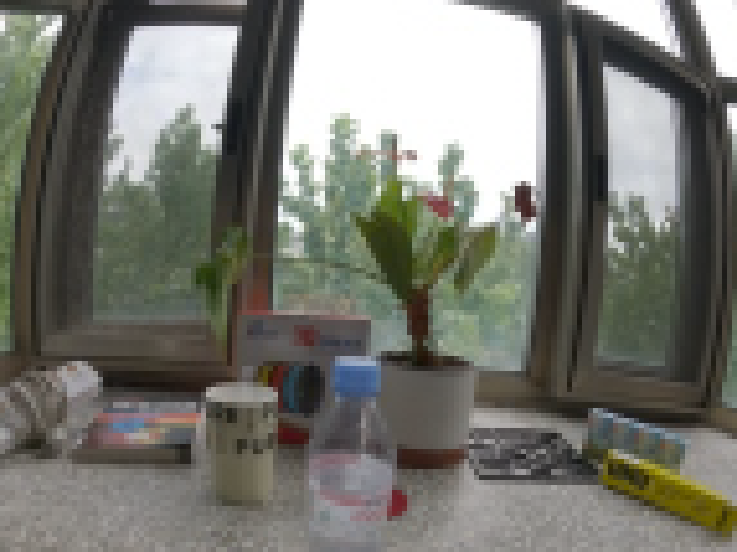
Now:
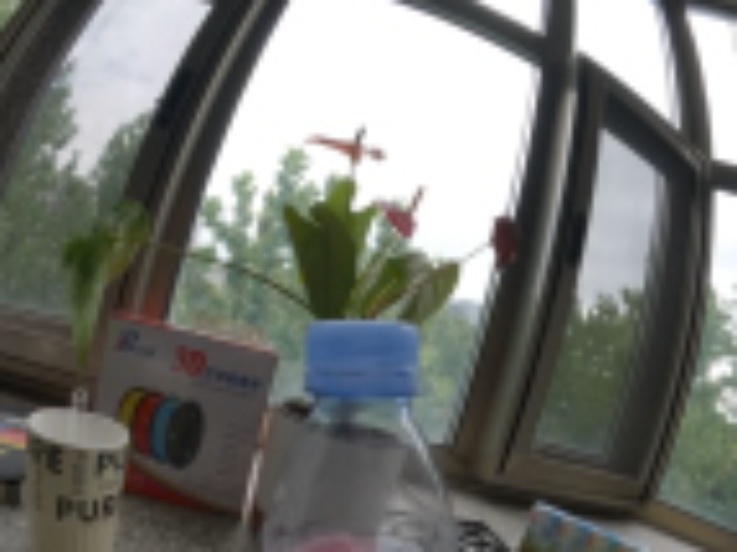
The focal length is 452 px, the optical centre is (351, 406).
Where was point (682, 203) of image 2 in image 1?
[697, 123]
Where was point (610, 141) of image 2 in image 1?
[616, 76]
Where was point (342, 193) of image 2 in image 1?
[393, 191]
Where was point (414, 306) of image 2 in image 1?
[464, 268]
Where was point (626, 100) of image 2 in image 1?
[622, 40]
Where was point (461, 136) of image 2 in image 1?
[484, 104]
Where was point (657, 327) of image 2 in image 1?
[694, 245]
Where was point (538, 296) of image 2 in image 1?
[577, 234]
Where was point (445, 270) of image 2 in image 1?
[485, 233]
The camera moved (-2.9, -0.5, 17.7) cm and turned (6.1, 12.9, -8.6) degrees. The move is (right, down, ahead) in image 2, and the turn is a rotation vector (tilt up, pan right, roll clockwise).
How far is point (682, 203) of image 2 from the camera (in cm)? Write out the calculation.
Same point in image 1: (697, 123)
Lens distortion: too large to triangulate
Estimated depth ≈ 93.5 cm
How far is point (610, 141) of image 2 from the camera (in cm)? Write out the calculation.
Same point in image 1: (616, 76)
Lens distortion: too large to triangulate
Estimated depth ≈ 88.1 cm
